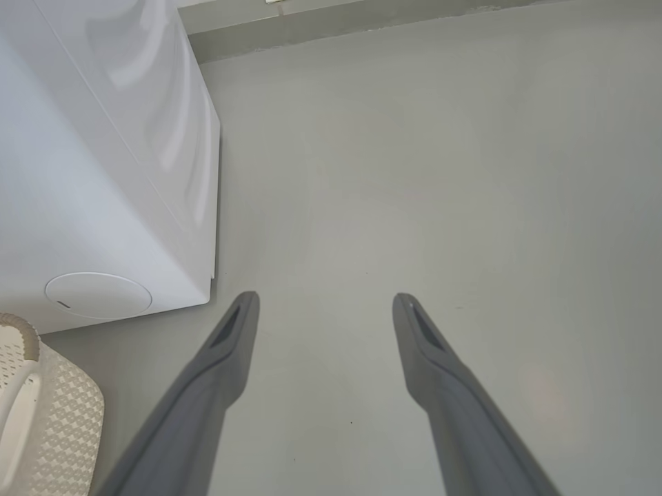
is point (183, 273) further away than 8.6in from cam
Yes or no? Yes
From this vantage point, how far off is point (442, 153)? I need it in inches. It's about 20.8in away.
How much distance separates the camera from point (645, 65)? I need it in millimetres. Roughly 609mm.
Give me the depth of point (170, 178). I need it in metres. Estimated at 0.339m.
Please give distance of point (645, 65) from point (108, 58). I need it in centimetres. My estimate is 84.6cm.
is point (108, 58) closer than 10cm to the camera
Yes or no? No
